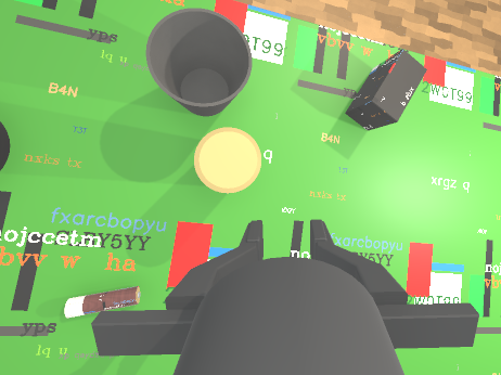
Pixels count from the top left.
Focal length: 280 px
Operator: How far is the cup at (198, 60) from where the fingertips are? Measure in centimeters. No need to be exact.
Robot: Roughly 26cm.
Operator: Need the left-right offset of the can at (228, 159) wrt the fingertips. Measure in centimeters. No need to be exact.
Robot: 5cm to the left.
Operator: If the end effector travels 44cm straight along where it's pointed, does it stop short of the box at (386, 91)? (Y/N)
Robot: N.
